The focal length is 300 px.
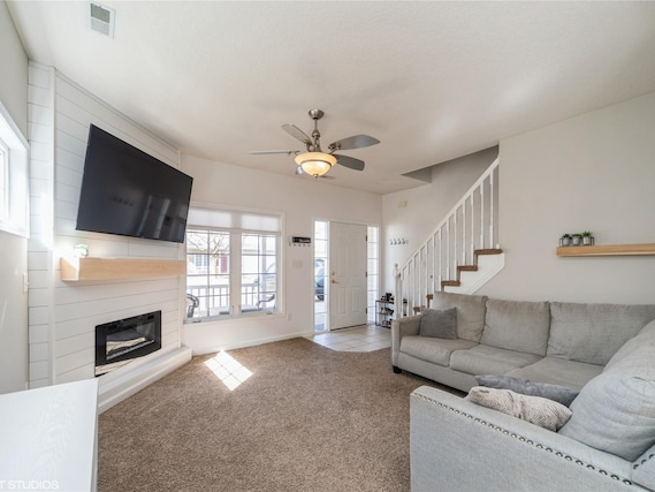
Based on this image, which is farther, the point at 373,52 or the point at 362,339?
the point at 362,339

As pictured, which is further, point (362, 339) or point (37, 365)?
point (362, 339)

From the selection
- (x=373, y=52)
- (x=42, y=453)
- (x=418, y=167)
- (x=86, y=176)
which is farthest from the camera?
(x=418, y=167)

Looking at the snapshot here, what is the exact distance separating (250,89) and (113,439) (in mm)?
2851

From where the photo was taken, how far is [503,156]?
3488 millimetres

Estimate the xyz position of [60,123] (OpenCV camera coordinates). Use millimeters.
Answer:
(-2133, -976, 2497)

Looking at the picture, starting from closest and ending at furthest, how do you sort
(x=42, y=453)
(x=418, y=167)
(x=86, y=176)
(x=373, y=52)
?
(x=42, y=453)
(x=373, y=52)
(x=86, y=176)
(x=418, y=167)

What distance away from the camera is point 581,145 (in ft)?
9.55

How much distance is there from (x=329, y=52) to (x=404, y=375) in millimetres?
3134

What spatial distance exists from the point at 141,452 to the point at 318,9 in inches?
118

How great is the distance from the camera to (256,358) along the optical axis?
3955mm

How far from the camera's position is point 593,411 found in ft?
3.51

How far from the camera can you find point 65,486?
73cm

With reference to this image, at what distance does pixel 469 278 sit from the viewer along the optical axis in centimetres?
371

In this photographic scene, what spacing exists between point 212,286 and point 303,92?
9.60ft

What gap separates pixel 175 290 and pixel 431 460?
3.48 metres

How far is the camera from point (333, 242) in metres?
5.65

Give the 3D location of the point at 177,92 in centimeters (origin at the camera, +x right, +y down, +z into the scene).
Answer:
(-127, -131, 264)

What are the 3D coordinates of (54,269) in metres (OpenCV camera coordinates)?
(-2.12, 0.18, 2.43)

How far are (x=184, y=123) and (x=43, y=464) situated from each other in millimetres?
3125

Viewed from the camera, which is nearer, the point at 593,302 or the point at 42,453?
the point at 42,453

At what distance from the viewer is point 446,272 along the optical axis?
183 inches

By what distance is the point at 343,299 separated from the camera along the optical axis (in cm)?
581
